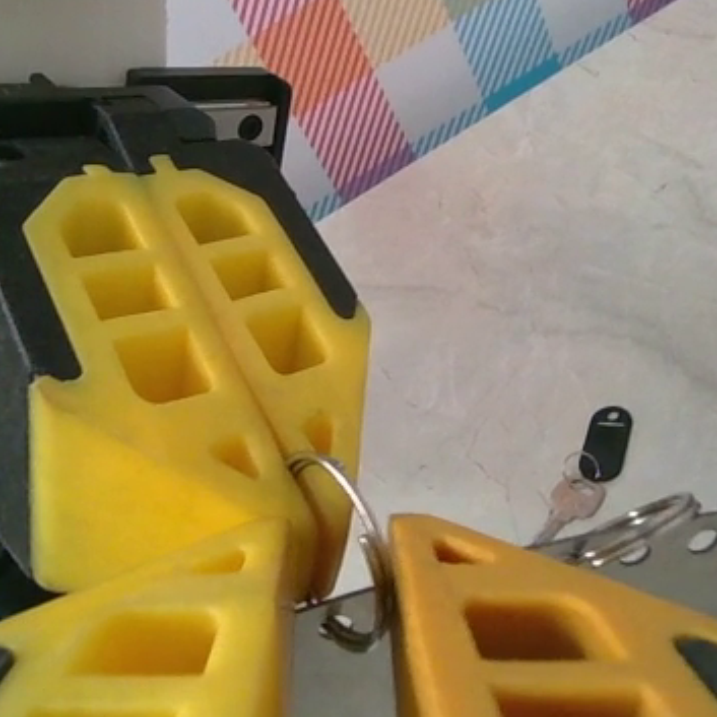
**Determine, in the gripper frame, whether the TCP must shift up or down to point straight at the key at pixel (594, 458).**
down

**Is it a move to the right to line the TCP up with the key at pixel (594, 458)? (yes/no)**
yes

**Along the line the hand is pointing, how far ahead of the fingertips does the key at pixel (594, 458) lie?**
about 260 millimeters

